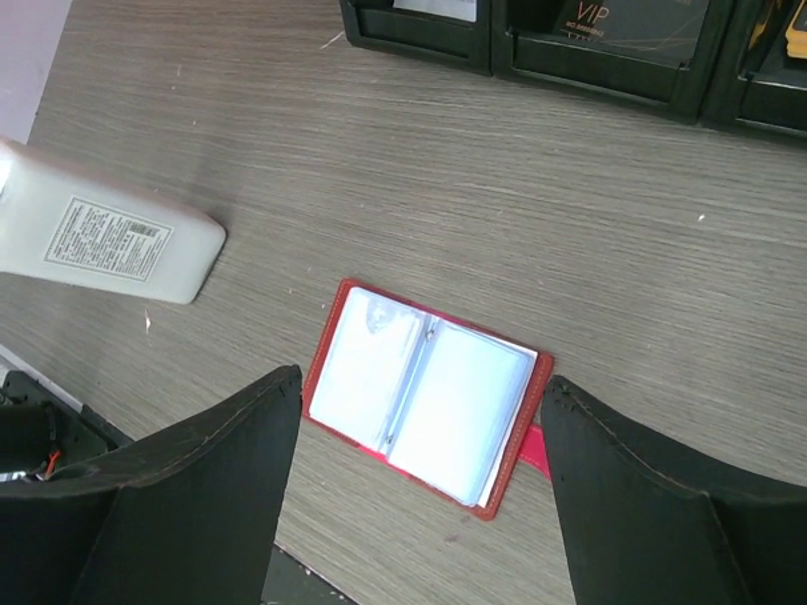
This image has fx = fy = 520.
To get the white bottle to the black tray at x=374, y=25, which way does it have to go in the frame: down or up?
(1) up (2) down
(1) up
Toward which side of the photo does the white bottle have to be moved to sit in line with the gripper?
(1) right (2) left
(1) right
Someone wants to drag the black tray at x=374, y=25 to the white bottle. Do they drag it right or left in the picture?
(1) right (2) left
(2) left
